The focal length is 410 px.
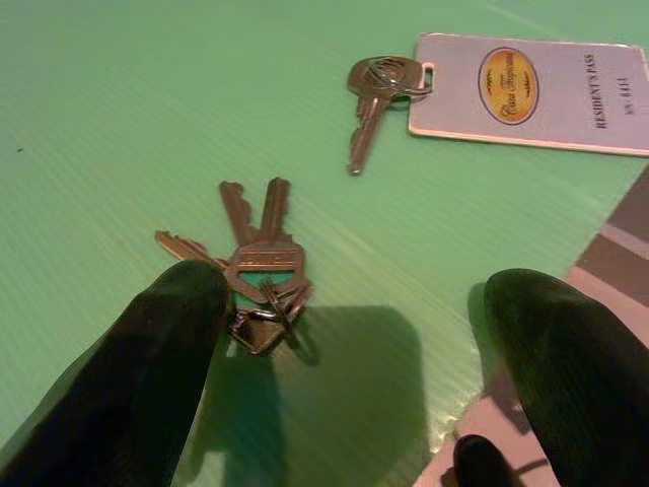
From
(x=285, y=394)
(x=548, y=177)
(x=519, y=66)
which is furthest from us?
(x=519, y=66)

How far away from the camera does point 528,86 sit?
0.15 metres

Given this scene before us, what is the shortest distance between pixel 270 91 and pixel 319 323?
3.91 inches

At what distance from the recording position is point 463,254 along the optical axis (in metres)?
0.13

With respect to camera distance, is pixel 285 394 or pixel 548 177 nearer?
pixel 285 394

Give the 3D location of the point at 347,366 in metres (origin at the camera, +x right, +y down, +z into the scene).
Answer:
(0.005, 0.034, 0.113)

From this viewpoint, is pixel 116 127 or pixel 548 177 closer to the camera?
pixel 548 177

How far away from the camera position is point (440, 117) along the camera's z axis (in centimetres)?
15.0

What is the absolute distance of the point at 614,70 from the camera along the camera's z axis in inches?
6.10

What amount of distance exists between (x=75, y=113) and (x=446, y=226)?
16.1 centimetres

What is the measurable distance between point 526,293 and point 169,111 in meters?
0.15

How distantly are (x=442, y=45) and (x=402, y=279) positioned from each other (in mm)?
104

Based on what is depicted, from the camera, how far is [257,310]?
0.381 ft

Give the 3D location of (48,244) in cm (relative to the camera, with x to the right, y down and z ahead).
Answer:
(-9.9, 0.0, 14.4)

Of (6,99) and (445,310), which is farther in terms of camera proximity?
(6,99)

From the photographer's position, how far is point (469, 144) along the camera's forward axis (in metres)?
0.15

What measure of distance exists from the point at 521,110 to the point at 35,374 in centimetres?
18.3

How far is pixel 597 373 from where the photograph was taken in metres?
0.06

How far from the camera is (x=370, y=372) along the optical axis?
0.11m

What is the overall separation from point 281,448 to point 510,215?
0.10 m

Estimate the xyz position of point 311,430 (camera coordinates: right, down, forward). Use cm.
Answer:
(-0.4, 4.8, 10.6)

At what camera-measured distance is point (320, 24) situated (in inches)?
7.19

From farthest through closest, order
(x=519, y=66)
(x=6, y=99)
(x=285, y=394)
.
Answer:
(x=6, y=99), (x=519, y=66), (x=285, y=394)
